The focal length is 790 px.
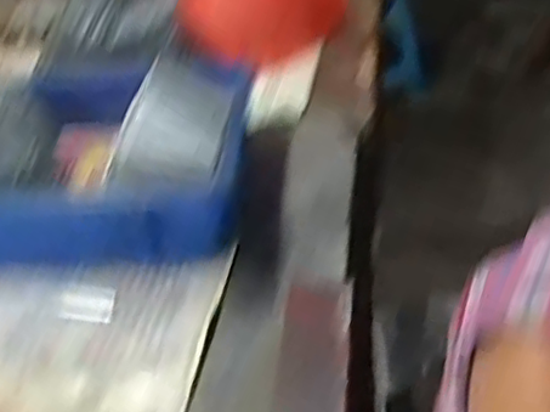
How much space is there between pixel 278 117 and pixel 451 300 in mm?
680

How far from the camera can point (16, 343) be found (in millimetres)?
578

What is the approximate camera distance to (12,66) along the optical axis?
39.82 inches

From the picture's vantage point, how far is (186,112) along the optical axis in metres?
0.72

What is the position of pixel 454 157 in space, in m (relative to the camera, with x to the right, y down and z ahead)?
(0.454, -0.123, 2.025)

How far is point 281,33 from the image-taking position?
52.44 inches

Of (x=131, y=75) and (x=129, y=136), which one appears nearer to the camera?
(x=129, y=136)

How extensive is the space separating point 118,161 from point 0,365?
0.18m

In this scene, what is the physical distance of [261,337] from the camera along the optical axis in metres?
0.55

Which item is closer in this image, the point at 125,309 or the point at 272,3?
the point at 125,309

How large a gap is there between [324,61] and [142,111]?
28.4cm

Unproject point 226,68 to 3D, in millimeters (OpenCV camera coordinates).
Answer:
(-53, -148, 850)

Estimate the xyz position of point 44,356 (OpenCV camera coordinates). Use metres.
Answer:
(-0.169, 0.110, 0.566)

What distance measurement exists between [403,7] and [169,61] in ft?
4.27

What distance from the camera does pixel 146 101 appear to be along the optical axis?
0.71m

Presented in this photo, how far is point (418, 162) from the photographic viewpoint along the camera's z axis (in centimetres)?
201.3

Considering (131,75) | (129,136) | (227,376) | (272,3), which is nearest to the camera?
(227,376)

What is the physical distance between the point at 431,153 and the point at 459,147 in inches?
2.72

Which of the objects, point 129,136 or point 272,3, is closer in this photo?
point 129,136

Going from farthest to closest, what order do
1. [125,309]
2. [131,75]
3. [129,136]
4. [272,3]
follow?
1. [272,3]
2. [131,75]
3. [129,136]
4. [125,309]

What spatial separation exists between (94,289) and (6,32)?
2.308ft

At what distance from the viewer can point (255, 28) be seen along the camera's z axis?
1338 millimetres

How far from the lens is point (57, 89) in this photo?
2.989ft
